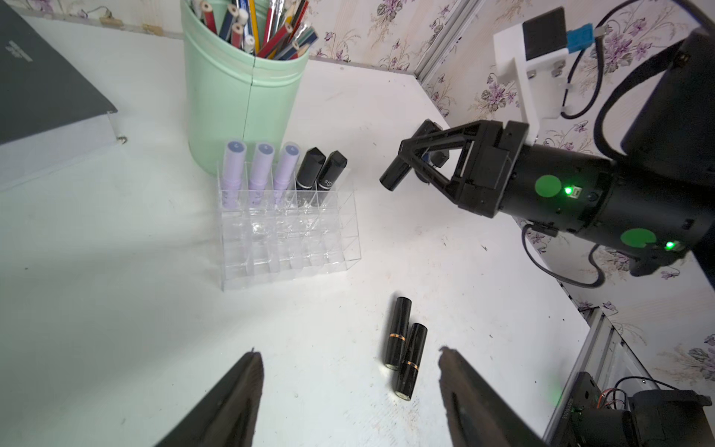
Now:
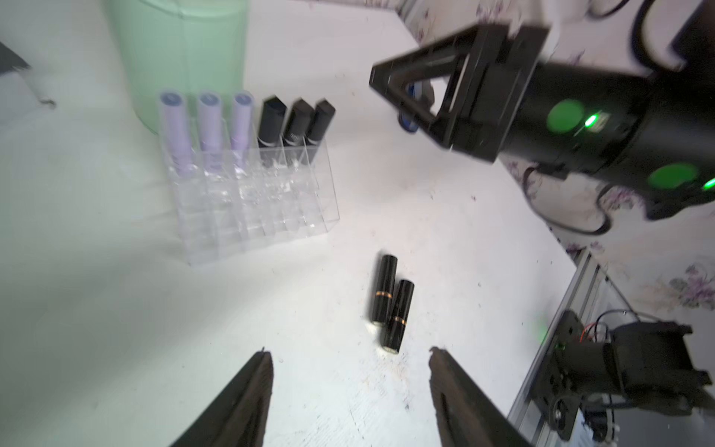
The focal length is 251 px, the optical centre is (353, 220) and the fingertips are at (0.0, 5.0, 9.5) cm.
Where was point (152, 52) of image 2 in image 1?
[221, 108]
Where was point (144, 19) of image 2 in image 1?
[221, 83]
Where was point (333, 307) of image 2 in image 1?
[348, 345]
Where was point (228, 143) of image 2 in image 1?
[272, 184]
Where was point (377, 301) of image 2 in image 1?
[390, 343]
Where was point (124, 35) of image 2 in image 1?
[200, 94]
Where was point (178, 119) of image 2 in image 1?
[236, 162]
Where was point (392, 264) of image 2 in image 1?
[406, 306]
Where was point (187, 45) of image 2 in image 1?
[250, 104]
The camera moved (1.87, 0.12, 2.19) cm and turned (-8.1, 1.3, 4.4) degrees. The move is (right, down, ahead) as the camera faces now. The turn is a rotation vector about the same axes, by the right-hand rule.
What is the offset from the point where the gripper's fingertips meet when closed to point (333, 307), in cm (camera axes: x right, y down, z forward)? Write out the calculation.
In image 1: (348, 345)
Lens distortion: small
Corrected for the turn = (348, 345) rotated by (8.1, -1.3, -4.4) degrees = (350, 304)
Parallax in x = 350 − 333 = 17 px
Pixels from centre = 350 − 353 = -3 px
Depth = (focal length × move right − pixels from centre × move ahead) ÷ parallax = (251 × 1.87 − (-3) × 2.19) ÷ 17 = (469.37 − (-6.57)) ÷ 17 = 475.94 ÷ 17 = 28.0 cm
Right of the camera ≈ -2.2 cm
Down from the camera ≈ 9.1 cm
Offset = (right, down, depth) − fingertips = (-2.2, 9.1, 28.0) − (0.0, 5.0, 9.5) = (-2.2, 4.1, 18.5) cm
Would closing now pinch that exact spot? no
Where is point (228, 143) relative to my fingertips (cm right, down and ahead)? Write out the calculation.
In image 1: (272, 184)
Lens distortion: small
Corrected for the turn = (272, 184) rotated by (8.1, -1.3, -4.4) degrees = (259, 153)
Parallax in x = 259 − 228 = 31 px
Pixels from centre = 259 − 353 = -94 px
Depth = (focal length × move right − pixels from centre × move ahead) ÷ parallax = (251 × 1.87 − (-94) × 2.19) ÷ 31 = (469.37 − (-205.86)) ÷ 31 = 675.23 ÷ 31 = 21.8 cm
Right of the camera ≈ -10.8 cm
Down from the camera ≈ -6.3 cm
Offset = (right, down, depth) − fingertips = (-10.8, -6.3, 21.8) − (0.0, 5.0, 9.5) = (-10.8, -11.3, 12.3) cm
Would closing now pinch that exact spot? no
